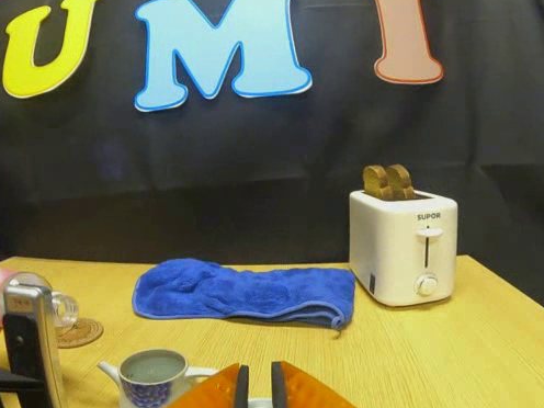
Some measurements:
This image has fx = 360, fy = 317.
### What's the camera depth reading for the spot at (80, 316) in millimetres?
Roughly 453 mm

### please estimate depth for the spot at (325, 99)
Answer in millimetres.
Roughly 624 mm

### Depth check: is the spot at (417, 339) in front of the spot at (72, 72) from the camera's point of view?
Yes

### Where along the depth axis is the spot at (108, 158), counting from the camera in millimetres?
Roughly 671 mm

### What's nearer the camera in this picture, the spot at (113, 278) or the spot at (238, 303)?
The spot at (238, 303)

